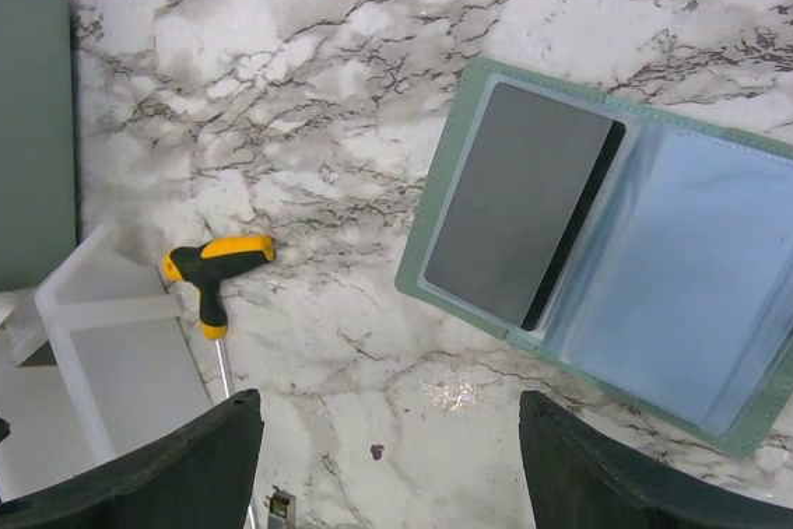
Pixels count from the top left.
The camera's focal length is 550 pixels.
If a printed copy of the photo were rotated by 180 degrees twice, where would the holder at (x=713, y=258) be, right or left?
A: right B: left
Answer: A: right
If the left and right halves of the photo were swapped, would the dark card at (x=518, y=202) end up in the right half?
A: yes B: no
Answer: B: no
